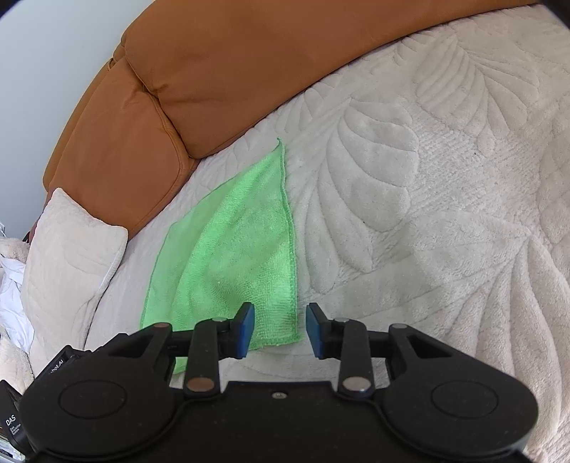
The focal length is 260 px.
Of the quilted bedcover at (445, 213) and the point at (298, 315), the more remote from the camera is the point at (298, 315).
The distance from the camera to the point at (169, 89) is 424 mm.
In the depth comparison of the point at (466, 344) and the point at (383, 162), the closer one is the point at (466, 344).
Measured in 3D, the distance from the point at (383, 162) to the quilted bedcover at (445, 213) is 71 mm.
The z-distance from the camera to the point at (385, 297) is 144 mm.
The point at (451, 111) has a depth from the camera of 175 mm.
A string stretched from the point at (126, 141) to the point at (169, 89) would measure 141 mm.
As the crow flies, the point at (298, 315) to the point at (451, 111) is 217 mm.
